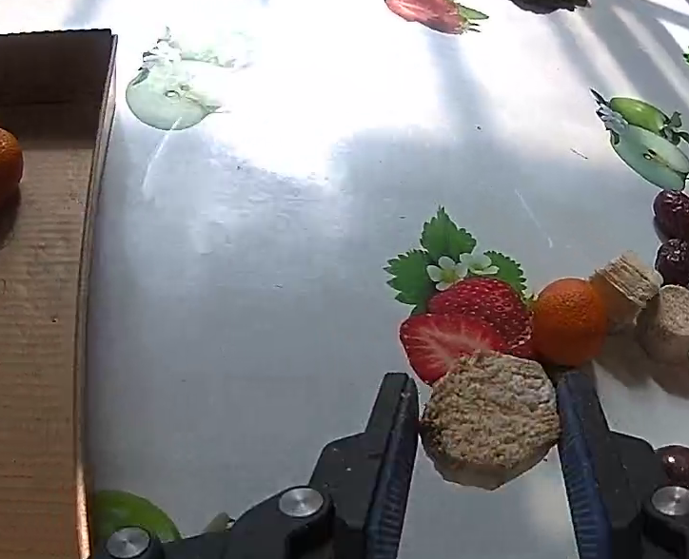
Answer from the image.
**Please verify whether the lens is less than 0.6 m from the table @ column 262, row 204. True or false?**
True

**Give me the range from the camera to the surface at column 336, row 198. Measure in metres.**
In this image, the depth of the surface at column 336, row 198 is roughly 0.248 m.

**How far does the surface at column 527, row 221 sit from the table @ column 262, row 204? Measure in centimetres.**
Measured in 3D, the distance from the table @ column 262, row 204 to the surface at column 527, row 221 is 11.8 cm.

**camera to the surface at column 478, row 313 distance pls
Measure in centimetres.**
The distance between the lens and the surface at column 478, row 313 is 22.2 cm.

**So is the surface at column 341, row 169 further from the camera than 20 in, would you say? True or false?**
False

